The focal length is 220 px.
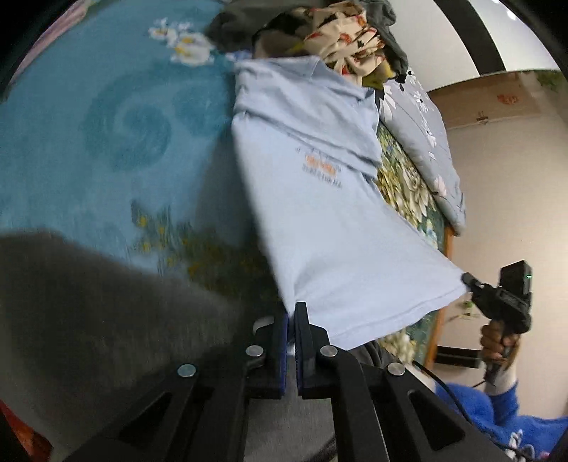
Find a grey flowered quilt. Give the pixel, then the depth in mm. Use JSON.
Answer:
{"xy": [426, 142], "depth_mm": 587}

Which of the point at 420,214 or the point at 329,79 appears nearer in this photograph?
the point at 329,79

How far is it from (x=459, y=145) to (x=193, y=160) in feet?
8.226

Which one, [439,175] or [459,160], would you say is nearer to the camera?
[439,175]

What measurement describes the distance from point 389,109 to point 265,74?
41.1cm

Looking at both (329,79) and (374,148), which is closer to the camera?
(329,79)

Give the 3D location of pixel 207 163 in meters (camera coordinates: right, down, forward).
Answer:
(-0.100, -0.104, 0.249)

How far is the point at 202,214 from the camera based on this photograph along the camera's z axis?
0.801 ft

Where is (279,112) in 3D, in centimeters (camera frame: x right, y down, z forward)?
(-1.1, -20.2, 28.6)

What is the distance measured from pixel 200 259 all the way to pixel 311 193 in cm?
16.0

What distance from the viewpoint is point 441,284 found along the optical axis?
9.58 inches

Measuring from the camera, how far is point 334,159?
34.3 cm

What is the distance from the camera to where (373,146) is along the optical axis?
36.2 cm

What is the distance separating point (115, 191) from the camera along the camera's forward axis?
186 mm

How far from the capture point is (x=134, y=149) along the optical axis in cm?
19.5

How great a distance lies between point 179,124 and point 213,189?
10.5 centimetres

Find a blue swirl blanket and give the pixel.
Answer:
[106,117]

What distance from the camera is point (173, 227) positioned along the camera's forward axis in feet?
0.736

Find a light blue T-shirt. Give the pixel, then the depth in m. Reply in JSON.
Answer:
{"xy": [330, 213], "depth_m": 0.271}

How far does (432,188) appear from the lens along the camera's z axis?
648 millimetres
